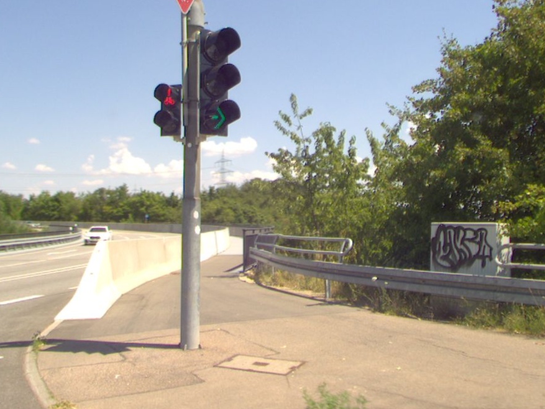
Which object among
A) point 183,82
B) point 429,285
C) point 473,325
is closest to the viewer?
point 183,82

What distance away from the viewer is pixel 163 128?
269 inches

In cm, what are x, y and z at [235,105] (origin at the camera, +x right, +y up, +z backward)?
(-42, 105, -676)

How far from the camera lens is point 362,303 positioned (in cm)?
1049

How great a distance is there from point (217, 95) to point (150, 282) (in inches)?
381

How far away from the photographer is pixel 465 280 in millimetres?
8490

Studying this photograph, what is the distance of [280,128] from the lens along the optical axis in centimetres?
1729

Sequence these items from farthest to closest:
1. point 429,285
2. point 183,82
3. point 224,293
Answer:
point 224,293, point 429,285, point 183,82

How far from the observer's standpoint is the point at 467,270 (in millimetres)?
8902

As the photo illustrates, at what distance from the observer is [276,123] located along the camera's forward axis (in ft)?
56.4

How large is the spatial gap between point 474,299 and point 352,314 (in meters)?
1.75

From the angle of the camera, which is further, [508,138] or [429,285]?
[508,138]

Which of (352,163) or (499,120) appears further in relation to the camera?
(352,163)

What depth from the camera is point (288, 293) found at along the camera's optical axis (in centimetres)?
1224

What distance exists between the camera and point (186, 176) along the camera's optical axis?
6959 mm

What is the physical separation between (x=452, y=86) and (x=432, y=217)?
2307 mm

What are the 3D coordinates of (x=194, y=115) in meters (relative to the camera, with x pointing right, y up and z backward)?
(-0.90, 0.98, -6.99)

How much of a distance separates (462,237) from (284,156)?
29.0 feet

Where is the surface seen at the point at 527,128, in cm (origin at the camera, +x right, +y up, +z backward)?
(408, 118, -998)

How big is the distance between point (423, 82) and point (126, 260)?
763 cm

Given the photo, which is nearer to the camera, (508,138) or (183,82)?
(183,82)

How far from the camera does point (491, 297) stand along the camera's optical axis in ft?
26.9

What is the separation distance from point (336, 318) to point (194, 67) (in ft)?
13.0
